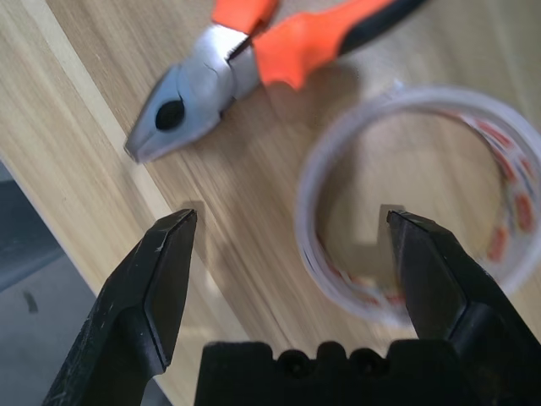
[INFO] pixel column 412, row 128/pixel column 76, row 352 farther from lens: Pixel column 412, row 128.
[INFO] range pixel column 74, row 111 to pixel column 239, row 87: 67 mm.
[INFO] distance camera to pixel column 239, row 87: 115 mm.
